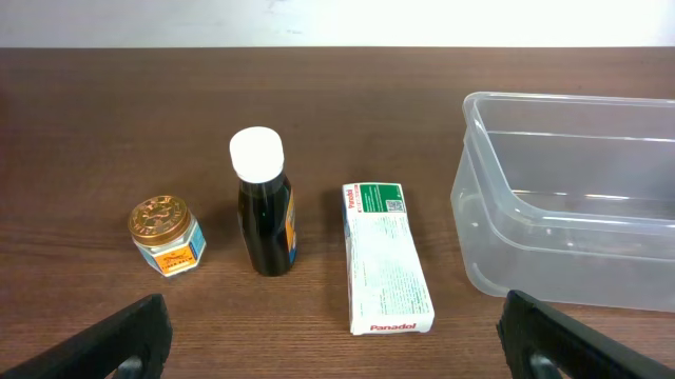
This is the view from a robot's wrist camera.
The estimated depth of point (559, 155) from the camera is 29.9 centimetres.
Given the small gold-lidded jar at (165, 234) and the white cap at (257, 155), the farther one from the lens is the small gold-lidded jar.
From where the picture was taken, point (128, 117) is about 41.8 centimetres away.
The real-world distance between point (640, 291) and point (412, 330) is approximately 15.5 centimetres.
